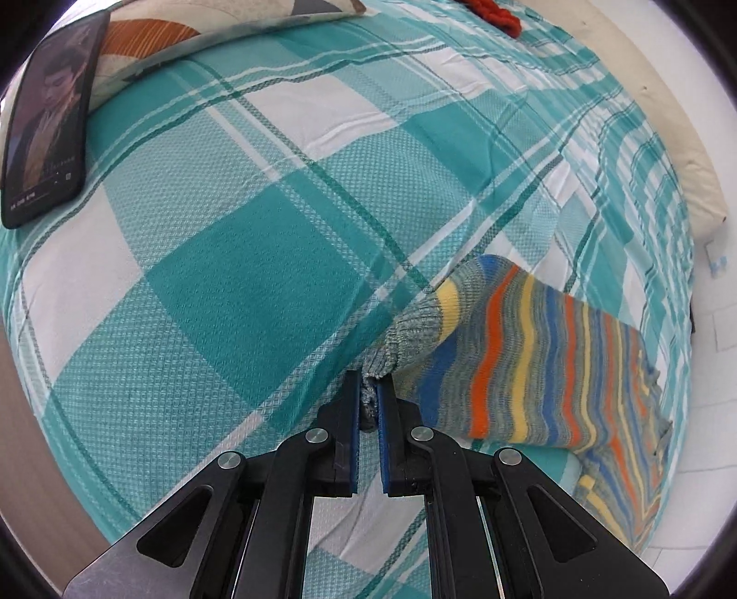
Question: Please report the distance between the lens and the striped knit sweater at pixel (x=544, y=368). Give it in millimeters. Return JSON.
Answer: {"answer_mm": 138}

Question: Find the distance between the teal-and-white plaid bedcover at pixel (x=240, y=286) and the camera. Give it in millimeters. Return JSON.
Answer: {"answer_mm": 105}

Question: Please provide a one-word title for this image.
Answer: Gripping

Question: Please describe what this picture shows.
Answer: A black two-fingered gripper holds one end of a multicoloured striped knitted garment over a teal-and-white plaid cloth, with a smartphone lying near a patterned fabric item at the upper left.

